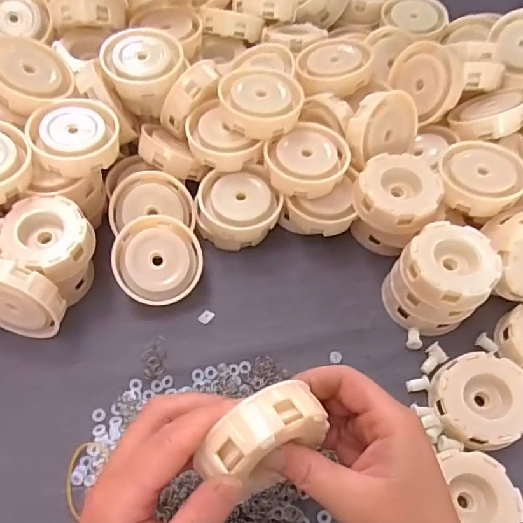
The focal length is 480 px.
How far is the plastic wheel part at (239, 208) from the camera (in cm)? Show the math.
Opposite edges: (196, 208), (282, 208)
Actual size: about 7.2 cm
Size in pixels = 282 - 196 = 86 px
Depth = focal length * actual size / size in pixels = 480 * 7.2 / 86 = 40.2 cm
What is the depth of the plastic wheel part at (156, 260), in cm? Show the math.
Opposite edges: (110, 260), (203, 260)
Actual size: about 7.3 cm
Size in pixels = 203 - 110 = 93 px
Depth = focal length * actual size / size in pixels = 480 * 7.3 / 93 = 37.7 cm
